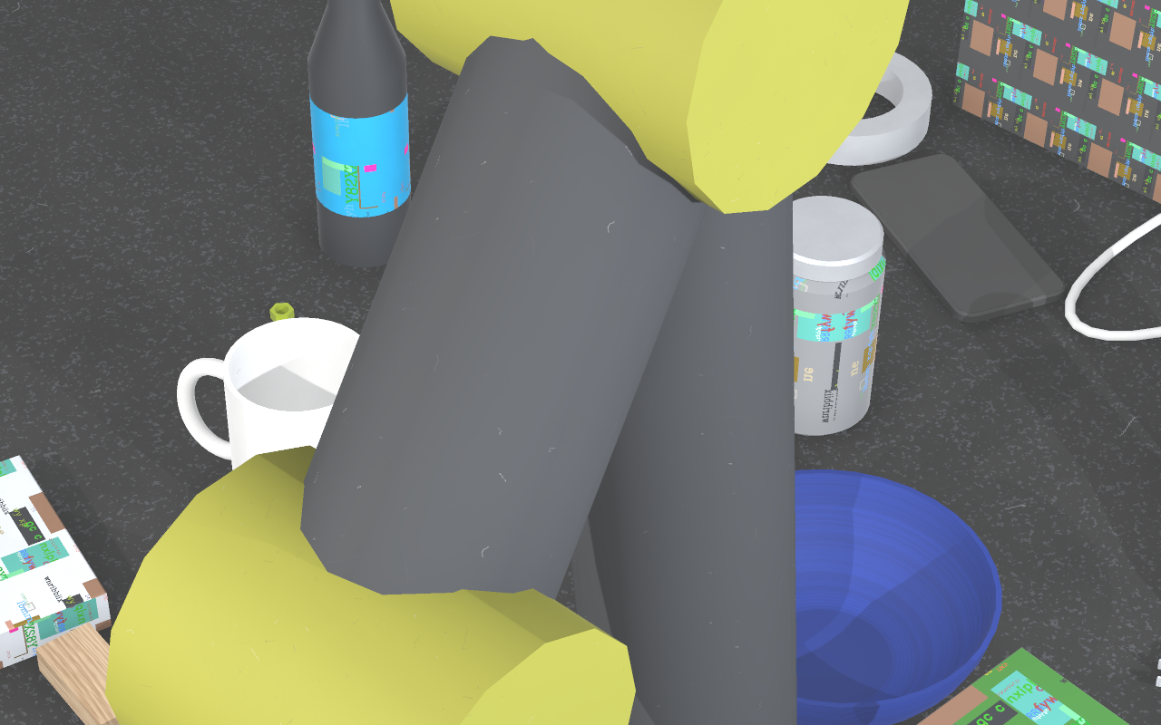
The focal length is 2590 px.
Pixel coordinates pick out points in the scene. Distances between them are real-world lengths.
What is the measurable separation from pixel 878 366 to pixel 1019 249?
0.479ft

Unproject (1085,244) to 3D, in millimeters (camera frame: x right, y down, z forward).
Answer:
(326, -76, 1675)

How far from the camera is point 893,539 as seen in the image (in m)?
1.418

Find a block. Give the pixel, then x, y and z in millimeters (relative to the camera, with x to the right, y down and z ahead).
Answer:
[79, 672], at (-262, 162, 1355)

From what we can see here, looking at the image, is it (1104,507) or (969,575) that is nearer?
(969,575)

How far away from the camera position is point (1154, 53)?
1.651m

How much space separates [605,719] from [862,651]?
624mm

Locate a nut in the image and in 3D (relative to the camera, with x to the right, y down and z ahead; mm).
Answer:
(282, 310), at (-185, -32, 1608)

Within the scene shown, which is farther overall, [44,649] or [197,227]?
[197,227]

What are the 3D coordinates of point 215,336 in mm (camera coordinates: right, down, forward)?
(-224, -16, 1591)

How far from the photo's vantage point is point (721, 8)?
27.91 inches

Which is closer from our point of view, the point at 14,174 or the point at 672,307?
the point at 672,307

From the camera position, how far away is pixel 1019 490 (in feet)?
4.907

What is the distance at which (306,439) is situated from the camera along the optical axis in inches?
54.85

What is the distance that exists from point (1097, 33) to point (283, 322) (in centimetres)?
58.3

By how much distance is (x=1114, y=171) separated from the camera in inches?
67.79

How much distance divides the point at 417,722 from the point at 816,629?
2.315ft

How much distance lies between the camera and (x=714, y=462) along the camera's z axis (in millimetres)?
882

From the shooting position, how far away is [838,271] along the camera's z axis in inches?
56.91
